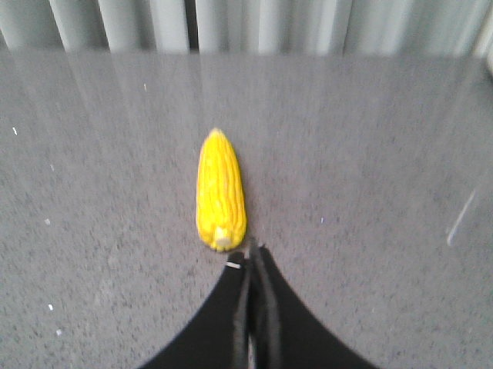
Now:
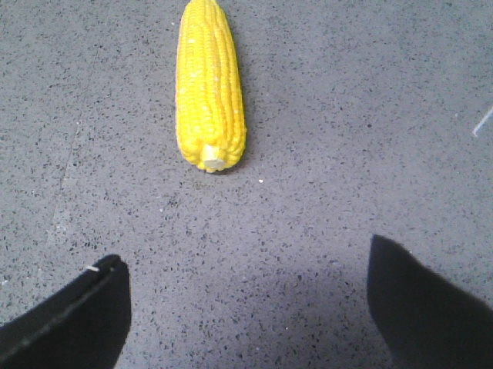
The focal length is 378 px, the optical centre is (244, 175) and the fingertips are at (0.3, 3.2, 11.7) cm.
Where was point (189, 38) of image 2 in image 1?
[207, 160]
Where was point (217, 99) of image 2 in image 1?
[226, 199]
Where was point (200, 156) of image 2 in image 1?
[213, 236]
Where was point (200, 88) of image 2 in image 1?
[214, 192]
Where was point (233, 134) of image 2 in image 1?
[237, 221]
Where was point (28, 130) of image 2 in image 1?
[84, 223]
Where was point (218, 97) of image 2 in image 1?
[227, 197]
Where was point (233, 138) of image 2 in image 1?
[237, 224]
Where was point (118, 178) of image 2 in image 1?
[150, 257]
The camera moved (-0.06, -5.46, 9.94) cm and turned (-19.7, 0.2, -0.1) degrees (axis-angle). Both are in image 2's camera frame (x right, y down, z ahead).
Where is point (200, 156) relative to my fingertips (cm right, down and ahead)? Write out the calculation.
Same point in image 1: (213, 236)
Lens distortion: small
Corrected for the turn = (213, 236) rotated by (19.7, -0.2, 0.1) degrees = (212, 105)
Disparity in y = 105 − 156 = -51 px
Pixels from centre = 105 − 175 = -70 px
Depth = (focal length × move down − pixels from centre × move ahead) ÷ disparity = (378 × (-5.46) − (-70) × 9.94) ÷ (-51) = (-2063.88 − (-695.8)) ÷ (-51) = -1368.08 ÷ (-51) = 26.8 cm
Right of the camera = (x − centre x) × depth ÷ focal length = (200 − 244) × 26.8 ÷ 378 = -3.1 cm
Down from the camera = (y − centre y) × depth ÷ focal length = (156 − 175) × 26.8 ÷ 378 = -1.3 cm
From the fingertips = (right, down, depth) − fingertips = (-3.1, -1.3, 26.8) − (0.3, 3.2, 11.7) = (-3.4, -4.5, 15.1) cm
Would the fingertips close on that exact spot? no
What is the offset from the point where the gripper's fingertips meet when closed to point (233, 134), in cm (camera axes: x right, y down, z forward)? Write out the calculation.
Same point in image 1: (237, 221)
Lens distortion: small
Corrected for the turn = (237, 221) rotated by (19.7, -0.2, 0.1) degrees = (236, 89)
Disparity in y = 89 − 134 = -45 px
Pixels from centre = 89 − 175 = -86 px
Depth = (focal length × move down − pixels from centre × move ahead) ÷ disparity = (378 × (-5.46) − (-86) × 9.94) ÷ (-45) = (-2063.88 − (-854.84)) ÷ (-45) = -1209.04 ÷ (-45) = 26.9 cm
Right of the camera = (x − centre x) × depth ÷ focal length = (233 − 244) × 26.9 ÷ 378 = -0.8 cm
Down from the camera = (y − centre y) × depth ÷ focal length = (134 − 175) × 26.9 ÷ 378 = -2.9 cm
From the fingertips = (right, down, depth) − fingertips = (-0.8, -2.9, 26.9) − (0.3, 3.2, 11.7) = (-1.1, -6.1, 15.2) cm
Would the fingertips close on that exact spot? no
